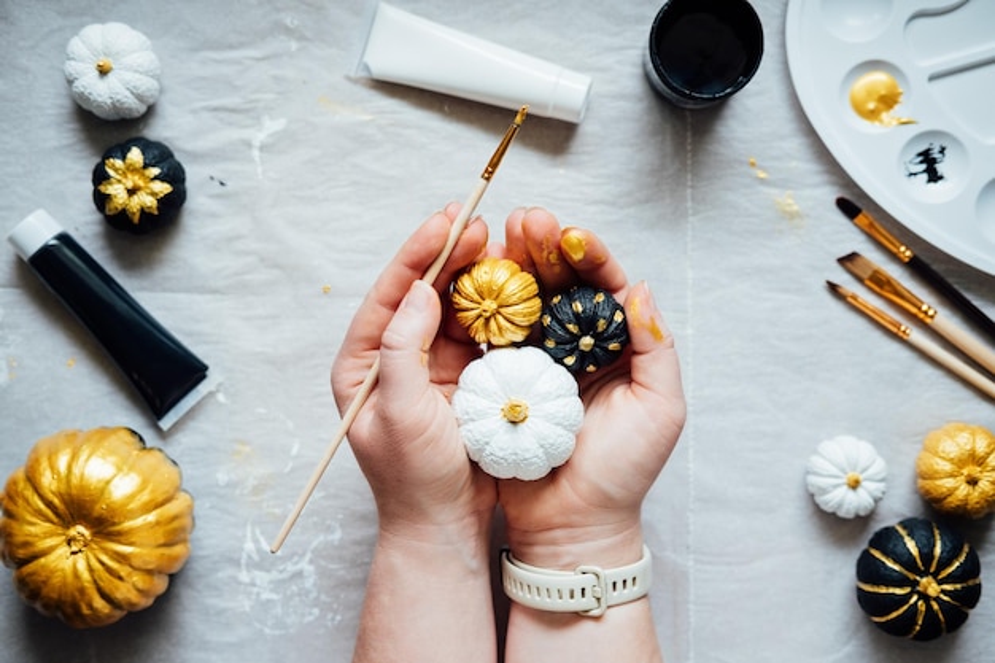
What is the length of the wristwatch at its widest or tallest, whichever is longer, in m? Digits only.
0.061
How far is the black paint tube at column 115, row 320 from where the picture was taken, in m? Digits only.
0.633
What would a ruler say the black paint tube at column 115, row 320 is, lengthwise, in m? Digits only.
0.114
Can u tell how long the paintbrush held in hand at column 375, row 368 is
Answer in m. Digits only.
0.210
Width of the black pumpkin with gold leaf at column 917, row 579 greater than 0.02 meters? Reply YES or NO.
YES
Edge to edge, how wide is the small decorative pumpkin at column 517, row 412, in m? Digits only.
0.055
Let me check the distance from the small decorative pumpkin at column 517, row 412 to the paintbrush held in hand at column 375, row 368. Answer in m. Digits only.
0.064
